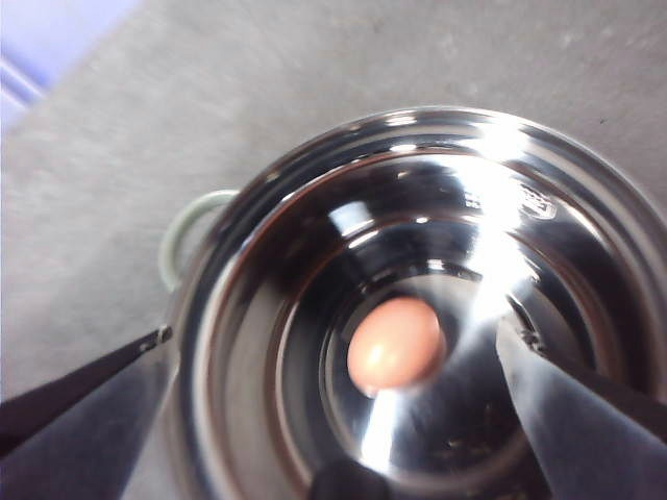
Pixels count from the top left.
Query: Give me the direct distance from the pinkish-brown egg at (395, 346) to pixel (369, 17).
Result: 36.6 centimeters
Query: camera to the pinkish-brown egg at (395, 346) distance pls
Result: 25.4 centimeters
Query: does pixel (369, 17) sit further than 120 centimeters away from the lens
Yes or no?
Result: No
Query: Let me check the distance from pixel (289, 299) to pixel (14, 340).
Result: 31.4 centimeters
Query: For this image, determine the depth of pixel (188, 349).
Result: 24.1 centimeters
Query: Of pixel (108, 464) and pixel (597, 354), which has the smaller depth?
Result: Pixel (108, 464)
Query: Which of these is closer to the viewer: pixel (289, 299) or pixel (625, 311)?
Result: Pixel (625, 311)
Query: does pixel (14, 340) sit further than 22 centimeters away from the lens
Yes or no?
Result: Yes
